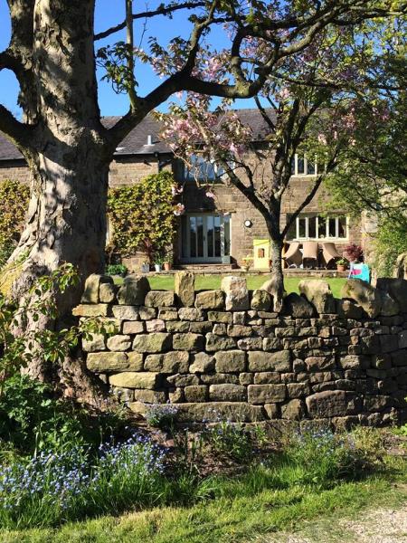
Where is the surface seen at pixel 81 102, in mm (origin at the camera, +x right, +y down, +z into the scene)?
(-1292, -1792, 5988)

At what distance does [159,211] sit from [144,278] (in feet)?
56.4

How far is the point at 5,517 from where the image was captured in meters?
3.71

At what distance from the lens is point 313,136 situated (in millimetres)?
10633

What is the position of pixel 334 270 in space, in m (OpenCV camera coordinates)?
(4.90, -0.05, 21.12)

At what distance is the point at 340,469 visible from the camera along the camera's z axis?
4.80 m

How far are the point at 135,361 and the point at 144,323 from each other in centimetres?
39

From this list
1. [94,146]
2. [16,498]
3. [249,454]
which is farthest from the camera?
[94,146]

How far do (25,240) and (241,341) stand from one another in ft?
8.30

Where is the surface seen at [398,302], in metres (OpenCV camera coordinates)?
(2.19, 0.35, 6.33)

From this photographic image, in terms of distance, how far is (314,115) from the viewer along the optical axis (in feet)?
32.1

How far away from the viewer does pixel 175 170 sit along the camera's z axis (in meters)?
23.3

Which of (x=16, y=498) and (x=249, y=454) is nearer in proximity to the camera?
(x=16, y=498)

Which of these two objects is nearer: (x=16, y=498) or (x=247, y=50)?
(x=16, y=498)

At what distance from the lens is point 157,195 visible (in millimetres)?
22562

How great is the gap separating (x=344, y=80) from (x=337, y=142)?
0.99m

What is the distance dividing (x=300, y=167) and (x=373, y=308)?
17931 mm

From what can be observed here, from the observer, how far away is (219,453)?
5.04 metres

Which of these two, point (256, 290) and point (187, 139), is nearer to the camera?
point (256, 290)

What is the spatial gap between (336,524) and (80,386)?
8.91 ft

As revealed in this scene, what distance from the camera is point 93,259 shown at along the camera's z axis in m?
6.11

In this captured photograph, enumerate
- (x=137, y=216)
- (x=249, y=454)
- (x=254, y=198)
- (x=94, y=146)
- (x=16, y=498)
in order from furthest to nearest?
1. (x=137, y=216)
2. (x=254, y=198)
3. (x=94, y=146)
4. (x=249, y=454)
5. (x=16, y=498)

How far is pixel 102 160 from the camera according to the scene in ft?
20.0
